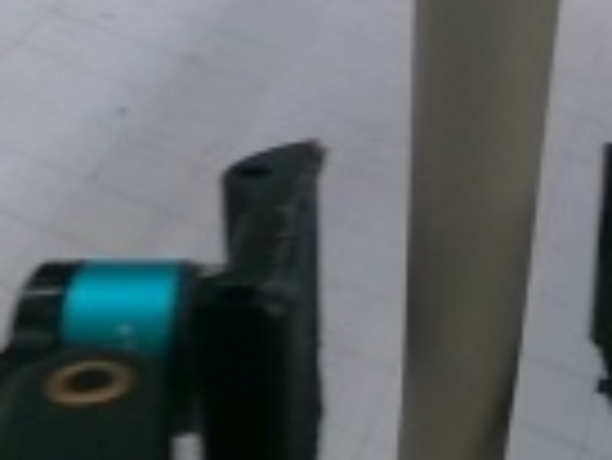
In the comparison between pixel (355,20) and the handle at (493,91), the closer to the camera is the handle at (493,91).
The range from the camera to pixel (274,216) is 0.087 m.
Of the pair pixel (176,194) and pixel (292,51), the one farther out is pixel (292,51).
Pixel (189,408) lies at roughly 0.080 m from the camera.
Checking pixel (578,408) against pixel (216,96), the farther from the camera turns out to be pixel (216,96).
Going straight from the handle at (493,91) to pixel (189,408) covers 0.036 m.
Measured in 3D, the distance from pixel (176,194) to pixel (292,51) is 0.073 m.
